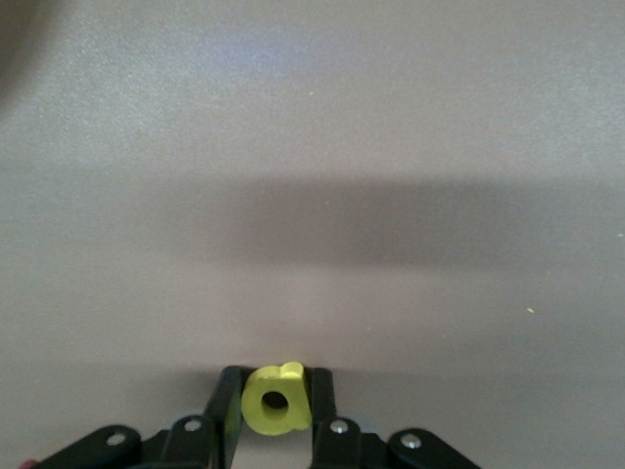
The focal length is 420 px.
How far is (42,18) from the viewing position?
0.13 m

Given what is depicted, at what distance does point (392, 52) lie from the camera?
0.14m

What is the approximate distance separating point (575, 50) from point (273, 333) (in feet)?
0.46

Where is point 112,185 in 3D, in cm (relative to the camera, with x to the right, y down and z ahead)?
(-6.9, -1.7, 14.3)

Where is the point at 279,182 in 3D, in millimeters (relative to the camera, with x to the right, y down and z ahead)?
(-11, -18, 144)

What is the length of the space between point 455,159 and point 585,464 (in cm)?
13.5

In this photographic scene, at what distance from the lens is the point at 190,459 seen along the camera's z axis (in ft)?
0.33

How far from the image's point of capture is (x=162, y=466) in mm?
95

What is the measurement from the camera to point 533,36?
137 mm

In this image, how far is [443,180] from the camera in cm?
14.5

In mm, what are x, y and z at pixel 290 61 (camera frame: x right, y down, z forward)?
(-7, -56, 137)

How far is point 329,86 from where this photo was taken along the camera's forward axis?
0.14 metres

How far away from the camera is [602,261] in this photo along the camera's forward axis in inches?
5.97

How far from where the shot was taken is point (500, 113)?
0.14 m

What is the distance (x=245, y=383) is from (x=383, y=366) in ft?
0.17

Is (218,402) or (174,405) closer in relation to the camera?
(218,402)

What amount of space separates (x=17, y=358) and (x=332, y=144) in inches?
5.56

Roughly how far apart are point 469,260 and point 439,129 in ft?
0.15

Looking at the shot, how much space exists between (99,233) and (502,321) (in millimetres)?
150

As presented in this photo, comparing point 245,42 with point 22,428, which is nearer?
point 245,42

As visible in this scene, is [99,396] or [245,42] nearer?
[245,42]
